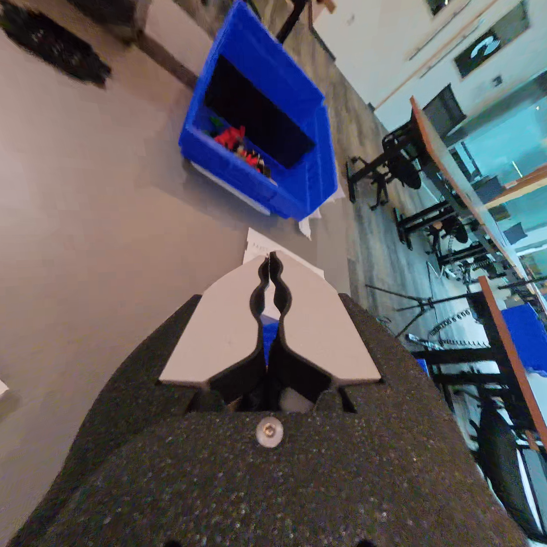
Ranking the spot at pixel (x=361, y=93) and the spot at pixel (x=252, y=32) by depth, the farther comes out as the spot at pixel (x=361, y=93).
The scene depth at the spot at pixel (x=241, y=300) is 0.1 m.
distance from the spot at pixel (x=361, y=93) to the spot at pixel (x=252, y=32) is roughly 4.8 m
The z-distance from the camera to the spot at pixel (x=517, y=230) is 3.6 m.
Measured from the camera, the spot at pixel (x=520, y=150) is 4.1 m away.
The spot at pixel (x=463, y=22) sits 3.2 m from the camera.
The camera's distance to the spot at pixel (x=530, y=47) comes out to 3.4 m.
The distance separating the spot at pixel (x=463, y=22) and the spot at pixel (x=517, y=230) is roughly 3.1 m.
